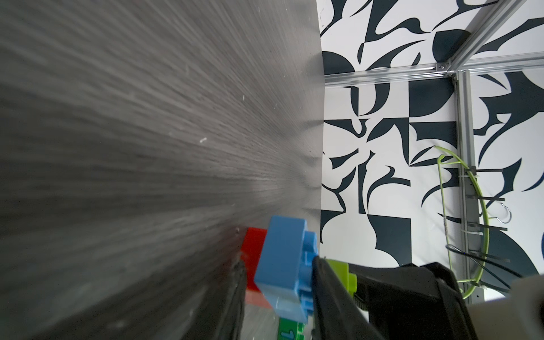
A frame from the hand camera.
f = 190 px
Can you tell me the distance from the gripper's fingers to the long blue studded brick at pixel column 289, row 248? 1.8 centimeters
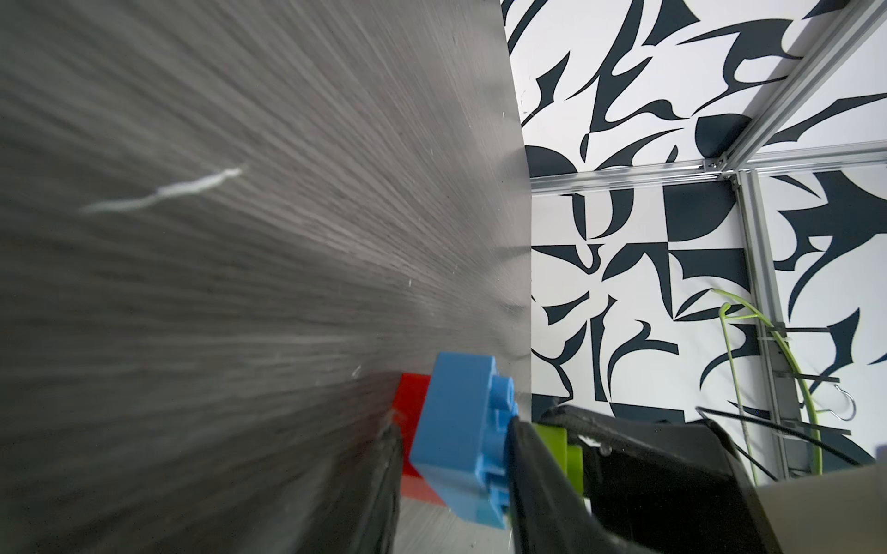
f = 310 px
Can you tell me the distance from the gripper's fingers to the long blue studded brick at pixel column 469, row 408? 1.9 centimeters
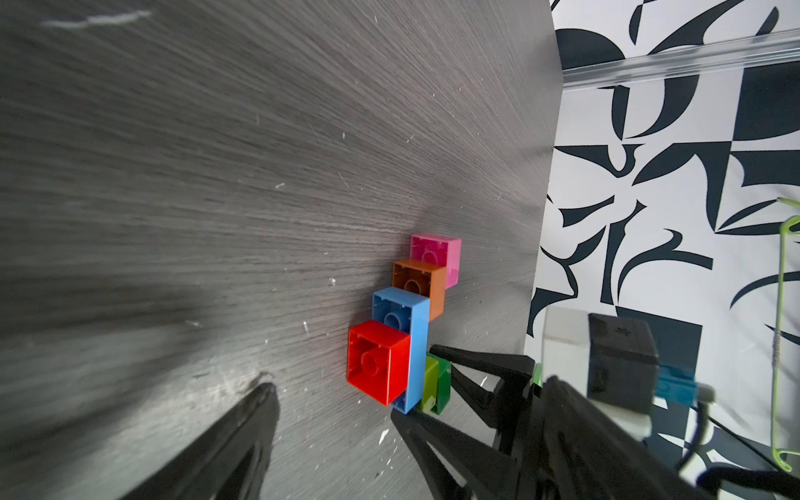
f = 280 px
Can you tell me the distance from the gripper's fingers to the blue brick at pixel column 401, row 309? 7.0 centimeters
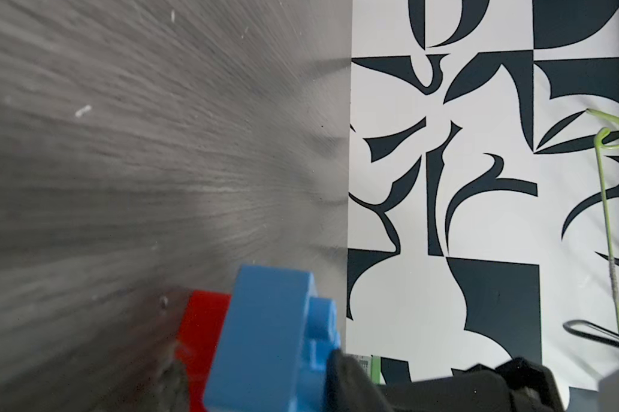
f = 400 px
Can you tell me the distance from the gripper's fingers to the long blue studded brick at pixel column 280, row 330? 1.7 centimeters
